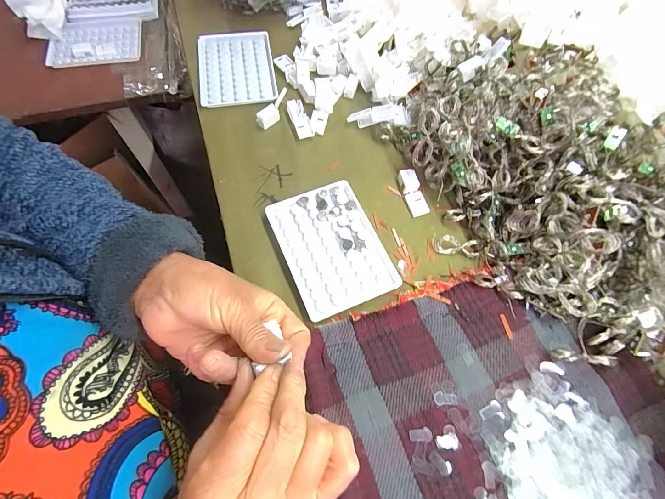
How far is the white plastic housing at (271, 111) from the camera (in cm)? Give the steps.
Opposite edges: (256, 120), (287, 90)
True span ≈ 5.1 cm
Span in pixels = √((287 − 256)² + (120 − 90)²) = 43 px
Focal length ≈ 340 px
Depth = focal length × true span / span in pixels = 340 × 5.1 / 43 = 40.3 cm
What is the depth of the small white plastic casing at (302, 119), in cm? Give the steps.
Opposite edges: (291, 99), (308, 138)
True span ≈ 5.0 cm
Span in pixels = √((308 − 291)² + (138 − 99)²) = 43 px
Depth = focal length × true span / span in pixels = 340 × 5.0 / 43 = 39.5 cm
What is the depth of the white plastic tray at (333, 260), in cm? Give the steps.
Opposite edges: (308, 191), (357, 305)
True span ≈ 12.5 cm
Span in pixels = √((357 − 308)² + (305 − 191)²) = 124 px
Depth = focal length × true span / span in pixels = 340 × 12.5 / 124 = 34.3 cm
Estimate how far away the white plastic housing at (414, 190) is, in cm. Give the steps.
Opposite edges: (403, 169), (421, 216)
True span ≈ 5.6 cm
Span in pixels = √((421 − 403)² + (216 − 169)²) = 50 px
Depth = focal length × true span / span in pixels = 340 × 5.6 / 50 = 38.1 cm
